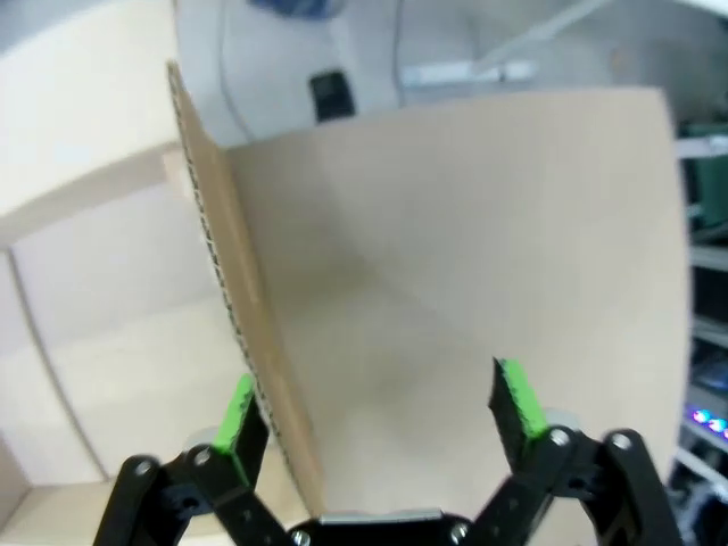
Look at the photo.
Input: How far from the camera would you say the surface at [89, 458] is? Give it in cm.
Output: 32.0 cm.
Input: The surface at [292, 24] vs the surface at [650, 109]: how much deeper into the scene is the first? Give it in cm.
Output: 74.3 cm.
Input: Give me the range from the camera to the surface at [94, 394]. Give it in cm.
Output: 30.9 cm.
